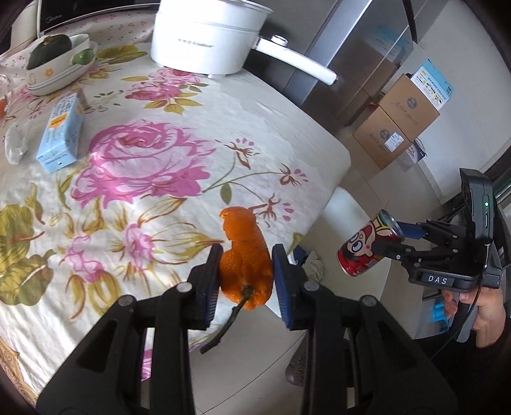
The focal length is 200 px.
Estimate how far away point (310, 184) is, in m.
0.263
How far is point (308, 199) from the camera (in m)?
0.245
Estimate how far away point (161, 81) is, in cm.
27.9
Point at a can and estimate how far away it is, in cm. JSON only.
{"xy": [367, 252], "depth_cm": 19.2}
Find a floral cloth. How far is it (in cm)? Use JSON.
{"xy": [160, 153], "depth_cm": 20.4}
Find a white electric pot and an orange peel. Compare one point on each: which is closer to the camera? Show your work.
White electric pot: pixel (208, 35), depth ≈ 23.7 cm
Orange peel: pixel (246, 268), depth ≈ 9.8 cm
Compare the depths: 9.8 < 23.7
Closer to the camera: orange peel
